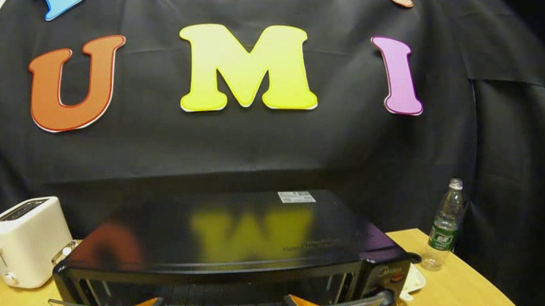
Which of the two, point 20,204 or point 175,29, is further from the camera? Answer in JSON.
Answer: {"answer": "point 175,29"}
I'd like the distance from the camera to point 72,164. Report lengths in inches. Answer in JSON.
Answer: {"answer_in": 18}
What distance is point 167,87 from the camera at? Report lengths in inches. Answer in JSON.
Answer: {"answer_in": 20}
